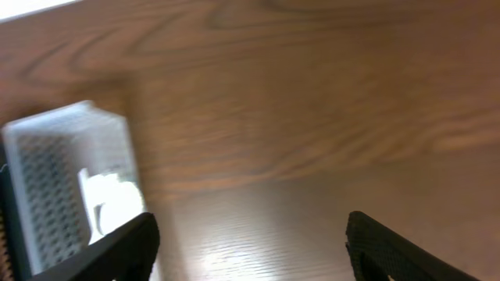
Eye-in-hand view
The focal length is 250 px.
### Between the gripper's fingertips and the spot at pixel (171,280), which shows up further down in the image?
the spot at pixel (171,280)

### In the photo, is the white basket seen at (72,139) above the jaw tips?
yes

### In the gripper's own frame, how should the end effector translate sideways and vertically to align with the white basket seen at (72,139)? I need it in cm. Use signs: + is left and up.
(+28.7, -9.8)

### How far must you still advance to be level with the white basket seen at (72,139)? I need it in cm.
29.8

